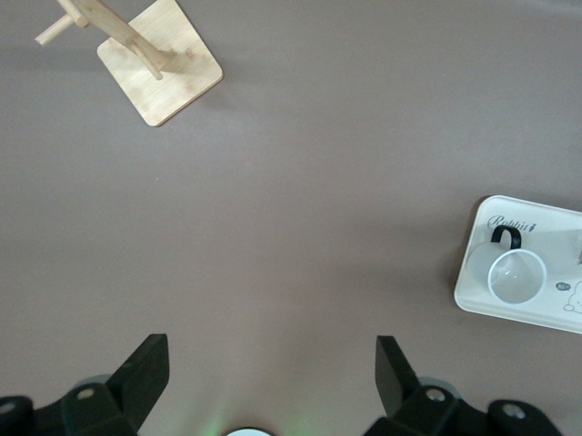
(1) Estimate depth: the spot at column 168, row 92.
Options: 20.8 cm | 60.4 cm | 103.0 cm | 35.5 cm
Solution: 60.4 cm
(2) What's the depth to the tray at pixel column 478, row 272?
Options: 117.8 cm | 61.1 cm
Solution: 61.1 cm
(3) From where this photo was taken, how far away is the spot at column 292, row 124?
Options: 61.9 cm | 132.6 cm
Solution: 61.9 cm
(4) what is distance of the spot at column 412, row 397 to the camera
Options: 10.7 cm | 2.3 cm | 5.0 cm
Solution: 10.7 cm
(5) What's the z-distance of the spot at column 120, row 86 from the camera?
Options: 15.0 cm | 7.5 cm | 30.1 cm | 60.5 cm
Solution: 60.5 cm
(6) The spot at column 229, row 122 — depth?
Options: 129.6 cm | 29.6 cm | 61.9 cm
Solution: 61.9 cm
